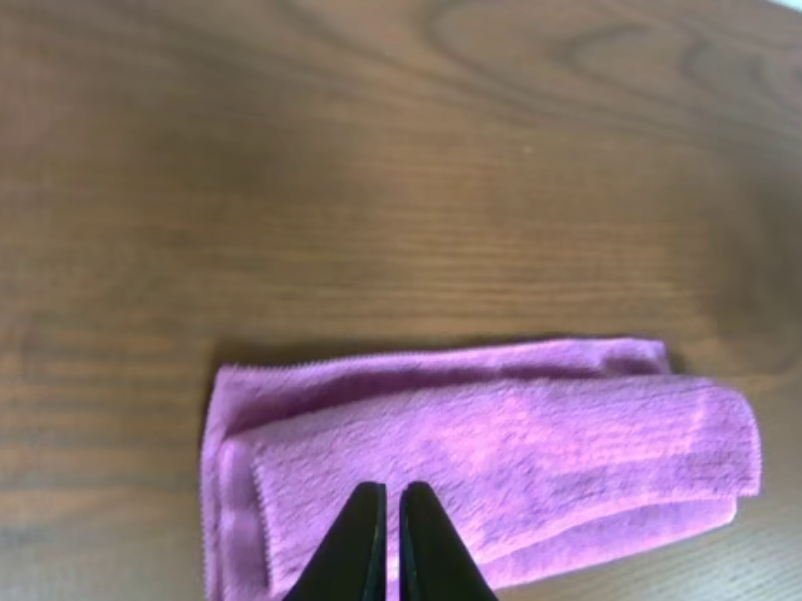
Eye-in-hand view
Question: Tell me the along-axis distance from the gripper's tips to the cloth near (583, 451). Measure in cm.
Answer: 16.4

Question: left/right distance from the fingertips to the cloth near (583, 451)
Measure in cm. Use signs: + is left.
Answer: -10.3

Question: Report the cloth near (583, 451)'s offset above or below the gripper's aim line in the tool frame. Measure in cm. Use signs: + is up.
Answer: -12.5

